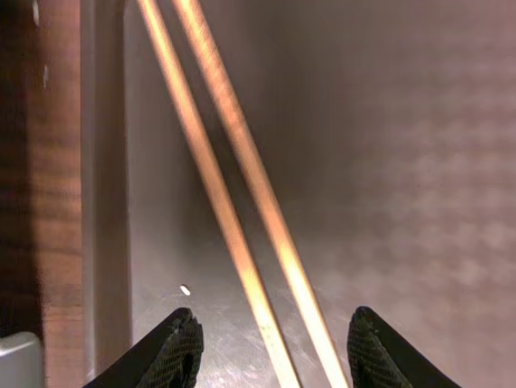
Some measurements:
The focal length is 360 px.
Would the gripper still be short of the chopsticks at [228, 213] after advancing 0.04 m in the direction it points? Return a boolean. True
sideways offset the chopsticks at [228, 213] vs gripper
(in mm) Left: 18 mm
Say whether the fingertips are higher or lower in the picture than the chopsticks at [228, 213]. Lower
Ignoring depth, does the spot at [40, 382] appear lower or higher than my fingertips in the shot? Lower
